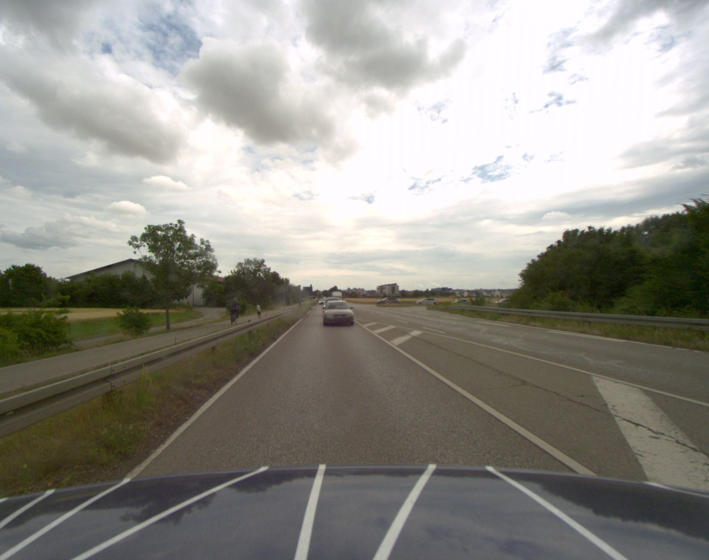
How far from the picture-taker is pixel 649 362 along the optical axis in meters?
8.02

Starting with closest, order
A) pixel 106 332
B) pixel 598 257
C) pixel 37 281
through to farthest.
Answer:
pixel 106 332 < pixel 598 257 < pixel 37 281

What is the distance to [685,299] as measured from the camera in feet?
54.8

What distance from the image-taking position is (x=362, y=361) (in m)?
8.43

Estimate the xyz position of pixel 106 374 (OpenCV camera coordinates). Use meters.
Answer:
(-5.90, 2.24, 7.00)

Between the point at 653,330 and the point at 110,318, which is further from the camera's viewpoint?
the point at 110,318

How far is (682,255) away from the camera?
16.3 metres

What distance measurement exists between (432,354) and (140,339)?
42.9 feet

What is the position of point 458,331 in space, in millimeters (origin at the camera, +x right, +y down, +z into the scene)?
(4522, 2366, 15004)

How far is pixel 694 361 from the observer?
8.15 m

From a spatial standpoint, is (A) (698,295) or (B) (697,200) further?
(B) (697,200)

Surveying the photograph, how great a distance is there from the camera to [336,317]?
18.3m

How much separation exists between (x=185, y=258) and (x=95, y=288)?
47.0 m

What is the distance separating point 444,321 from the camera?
69.9 feet

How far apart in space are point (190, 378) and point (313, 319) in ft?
63.3

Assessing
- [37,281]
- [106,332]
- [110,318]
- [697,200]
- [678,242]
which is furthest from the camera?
[37,281]

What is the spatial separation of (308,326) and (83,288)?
5423cm

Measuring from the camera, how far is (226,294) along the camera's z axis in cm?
6793

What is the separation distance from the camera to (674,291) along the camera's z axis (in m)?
16.3

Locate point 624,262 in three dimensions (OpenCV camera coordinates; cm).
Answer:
(2027, -119, 2723)

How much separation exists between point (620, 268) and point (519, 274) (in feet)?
22.5

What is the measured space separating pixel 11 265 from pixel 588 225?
85651 mm

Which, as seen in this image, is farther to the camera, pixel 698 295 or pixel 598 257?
pixel 598 257
